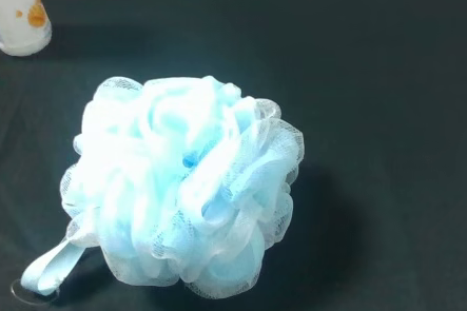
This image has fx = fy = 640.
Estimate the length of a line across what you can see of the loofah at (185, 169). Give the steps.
Actual size ≈ 13.5 cm
Edges: (142, 284), (219, 81)
Size in pixels = sqrt((219 - 142)^2 + (284 - 81)^2) = 217 px
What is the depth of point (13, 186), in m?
0.49
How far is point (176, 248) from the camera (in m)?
0.36
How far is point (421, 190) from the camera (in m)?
0.48
